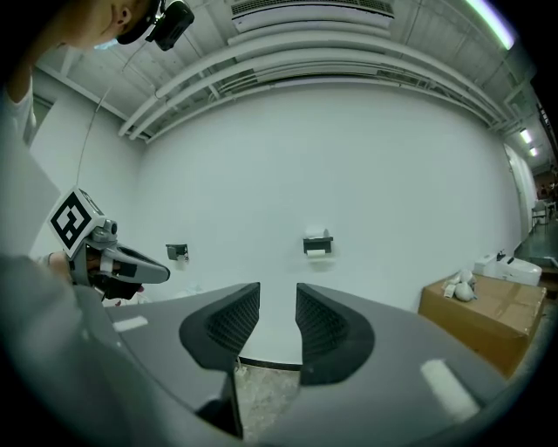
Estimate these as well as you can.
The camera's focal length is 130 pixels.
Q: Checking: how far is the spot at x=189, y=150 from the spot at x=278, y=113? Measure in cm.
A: roughly 94.2 cm
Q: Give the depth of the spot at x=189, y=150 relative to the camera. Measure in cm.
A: roughly 110.2 cm
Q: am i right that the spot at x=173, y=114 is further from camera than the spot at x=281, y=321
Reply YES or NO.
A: YES
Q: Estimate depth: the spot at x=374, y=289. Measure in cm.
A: roughly 67.0 cm
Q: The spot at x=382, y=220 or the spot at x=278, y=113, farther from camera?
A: the spot at x=278, y=113
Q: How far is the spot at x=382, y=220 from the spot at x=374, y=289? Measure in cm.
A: roughly 44.1 cm
